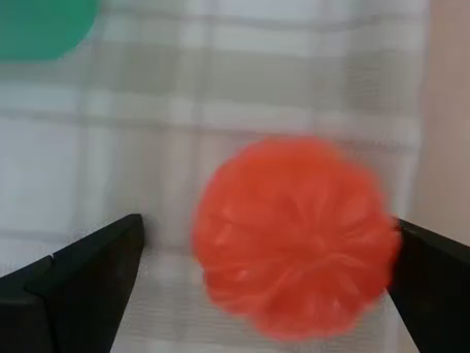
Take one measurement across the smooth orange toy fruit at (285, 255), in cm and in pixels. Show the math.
True size ≈ 4.3 cm
Edge pixels: (248, 319), (343, 157)
Size in pixels = sqrt((343 - 248)^2 + (319 - 157)^2) = 188 px
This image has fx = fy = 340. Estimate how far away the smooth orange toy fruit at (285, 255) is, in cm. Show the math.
Distance = focal length * true size / size in pixels = 340 * 4.3 / 188 = 7.8 cm
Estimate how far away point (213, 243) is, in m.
0.08
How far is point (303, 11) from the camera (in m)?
0.11
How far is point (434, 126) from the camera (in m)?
0.11
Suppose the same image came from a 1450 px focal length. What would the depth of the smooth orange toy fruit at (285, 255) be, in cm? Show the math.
Distance = focal length * true size / size in pixels = 1450 * 4.3 / 188 = 33.2 cm
